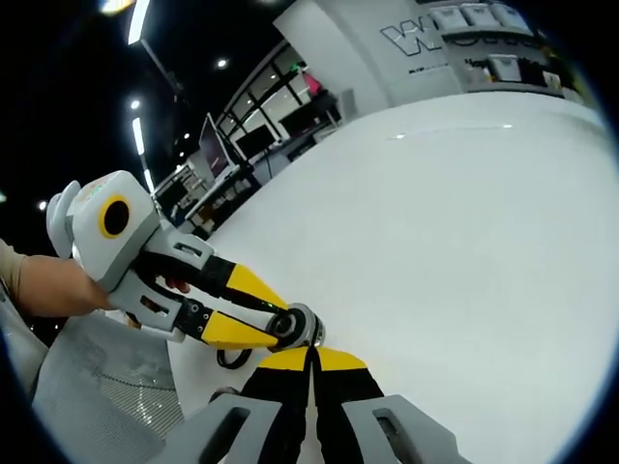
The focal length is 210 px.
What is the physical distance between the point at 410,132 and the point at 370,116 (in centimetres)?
59.5

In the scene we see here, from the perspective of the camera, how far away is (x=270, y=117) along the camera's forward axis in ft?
11.090

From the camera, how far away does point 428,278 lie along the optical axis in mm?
124

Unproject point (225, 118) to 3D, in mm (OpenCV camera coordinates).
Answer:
(-1932, -2830, 3641)

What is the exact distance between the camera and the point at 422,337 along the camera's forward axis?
9.8 centimetres

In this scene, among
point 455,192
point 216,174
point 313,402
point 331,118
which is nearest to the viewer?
point 313,402

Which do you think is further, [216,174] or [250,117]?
[250,117]

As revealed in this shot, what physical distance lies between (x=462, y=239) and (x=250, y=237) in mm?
328

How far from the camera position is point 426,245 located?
14.7cm

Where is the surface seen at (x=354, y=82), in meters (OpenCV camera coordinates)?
(0.444, -1.719, 1.631)

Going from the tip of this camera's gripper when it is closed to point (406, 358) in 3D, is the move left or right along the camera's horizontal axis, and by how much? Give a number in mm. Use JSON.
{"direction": "right", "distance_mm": 49}

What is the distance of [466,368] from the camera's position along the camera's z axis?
6.9 cm

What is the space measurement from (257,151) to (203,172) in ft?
7.929

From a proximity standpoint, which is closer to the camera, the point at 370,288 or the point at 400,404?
the point at 400,404

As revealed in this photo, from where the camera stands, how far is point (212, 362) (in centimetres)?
16.7

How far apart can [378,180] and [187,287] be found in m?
0.272

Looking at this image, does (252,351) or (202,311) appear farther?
(252,351)

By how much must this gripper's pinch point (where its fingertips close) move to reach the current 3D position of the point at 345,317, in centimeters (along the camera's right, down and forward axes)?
(2.0, -1.0, 1.4)

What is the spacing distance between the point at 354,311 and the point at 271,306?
60 millimetres

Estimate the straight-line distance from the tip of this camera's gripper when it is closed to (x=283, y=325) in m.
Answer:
0.026

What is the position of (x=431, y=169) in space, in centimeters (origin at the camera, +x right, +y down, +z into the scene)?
(15.5, -9.8, 22.0)

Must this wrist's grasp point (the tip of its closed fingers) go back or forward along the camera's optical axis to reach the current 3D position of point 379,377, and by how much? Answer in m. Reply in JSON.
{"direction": "back", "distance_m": 0.031}

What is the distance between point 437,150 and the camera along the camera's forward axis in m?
0.251

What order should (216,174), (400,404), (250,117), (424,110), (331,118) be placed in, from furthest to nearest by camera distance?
(250,117), (331,118), (216,174), (424,110), (400,404)

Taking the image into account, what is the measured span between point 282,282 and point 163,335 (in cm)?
13.1

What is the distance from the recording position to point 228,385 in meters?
0.137

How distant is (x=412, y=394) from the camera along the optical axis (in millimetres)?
76
